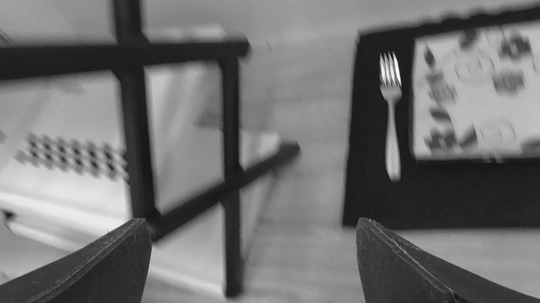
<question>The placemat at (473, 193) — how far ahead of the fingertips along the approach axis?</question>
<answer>215 millimeters.</answer>
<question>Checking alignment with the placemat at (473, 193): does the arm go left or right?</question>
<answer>Right.</answer>
